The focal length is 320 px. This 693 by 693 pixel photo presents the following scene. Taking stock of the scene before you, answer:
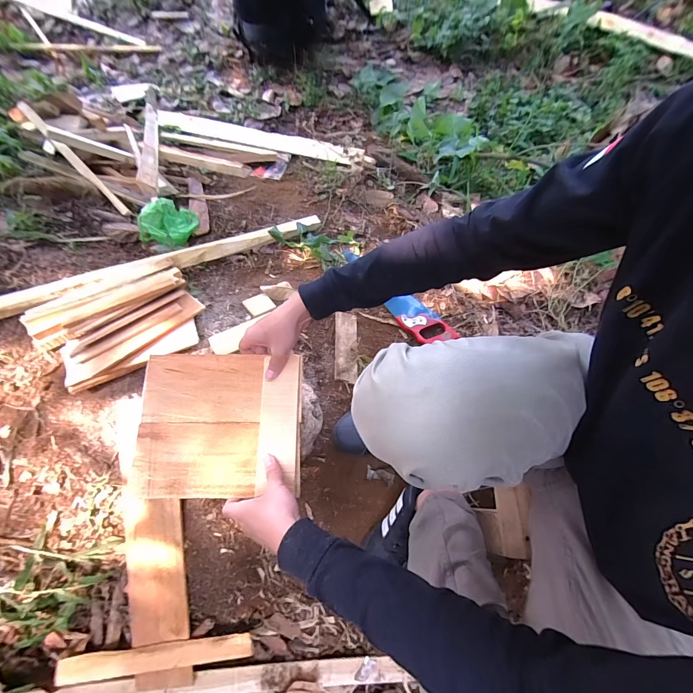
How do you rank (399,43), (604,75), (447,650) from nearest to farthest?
(447,650), (604,75), (399,43)

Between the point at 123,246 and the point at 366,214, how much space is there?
29.28 inches

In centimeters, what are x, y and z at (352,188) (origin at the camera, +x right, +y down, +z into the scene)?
(2.2, -55.3, 112.9)

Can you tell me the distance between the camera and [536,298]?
875mm

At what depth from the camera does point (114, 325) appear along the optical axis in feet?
2.143

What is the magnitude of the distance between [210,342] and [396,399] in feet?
1.895

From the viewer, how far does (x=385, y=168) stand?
3.775ft

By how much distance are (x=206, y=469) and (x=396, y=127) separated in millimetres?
1401

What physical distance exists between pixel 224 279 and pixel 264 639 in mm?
814

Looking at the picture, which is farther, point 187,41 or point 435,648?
point 187,41

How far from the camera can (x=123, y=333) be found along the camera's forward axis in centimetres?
65.0

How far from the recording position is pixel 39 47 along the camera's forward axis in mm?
1756

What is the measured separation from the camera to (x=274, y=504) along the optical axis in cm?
38.3

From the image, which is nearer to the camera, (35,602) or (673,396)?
(673,396)

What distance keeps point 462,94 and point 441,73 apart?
0.188 metres

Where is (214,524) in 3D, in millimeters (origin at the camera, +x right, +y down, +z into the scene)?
(-247, 333, 604)

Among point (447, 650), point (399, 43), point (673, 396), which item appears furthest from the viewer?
point (399, 43)

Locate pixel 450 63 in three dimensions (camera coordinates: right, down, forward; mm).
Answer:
(542, -1478, 1685)

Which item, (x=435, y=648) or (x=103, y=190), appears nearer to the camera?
(x=435, y=648)

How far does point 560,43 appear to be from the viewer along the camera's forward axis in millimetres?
1622

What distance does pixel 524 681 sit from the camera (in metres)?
0.241

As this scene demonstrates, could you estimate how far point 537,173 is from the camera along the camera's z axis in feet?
3.801

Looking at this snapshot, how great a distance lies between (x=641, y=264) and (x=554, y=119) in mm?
1665
